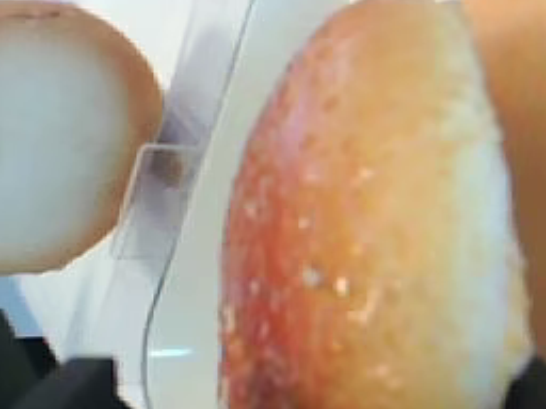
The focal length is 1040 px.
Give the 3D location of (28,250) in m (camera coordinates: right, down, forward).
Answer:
(-0.080, 0.015, 0.344)

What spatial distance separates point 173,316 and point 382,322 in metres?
0.219

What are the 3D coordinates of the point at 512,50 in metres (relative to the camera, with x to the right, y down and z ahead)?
(0.038, -0.025, 0.166)

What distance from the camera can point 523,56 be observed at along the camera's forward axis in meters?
0.165

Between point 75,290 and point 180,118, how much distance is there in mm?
153

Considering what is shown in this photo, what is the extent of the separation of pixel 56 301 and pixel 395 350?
1.181 ft

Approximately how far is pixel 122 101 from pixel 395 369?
239 mm

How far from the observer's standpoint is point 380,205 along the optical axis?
4.34 inches

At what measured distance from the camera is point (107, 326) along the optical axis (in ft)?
1.110

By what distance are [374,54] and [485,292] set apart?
0.030 metres

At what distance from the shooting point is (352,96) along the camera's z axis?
11.6cm

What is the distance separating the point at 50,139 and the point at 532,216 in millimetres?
201

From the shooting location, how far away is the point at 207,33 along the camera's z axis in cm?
29.3

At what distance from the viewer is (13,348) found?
1.622ft

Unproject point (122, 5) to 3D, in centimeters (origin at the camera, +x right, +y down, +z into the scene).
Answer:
(-5.8, -7.7, 40.4)

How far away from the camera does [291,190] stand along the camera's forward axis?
11.8 cm

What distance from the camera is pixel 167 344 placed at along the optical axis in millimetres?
327

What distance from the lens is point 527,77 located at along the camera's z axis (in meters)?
0.164
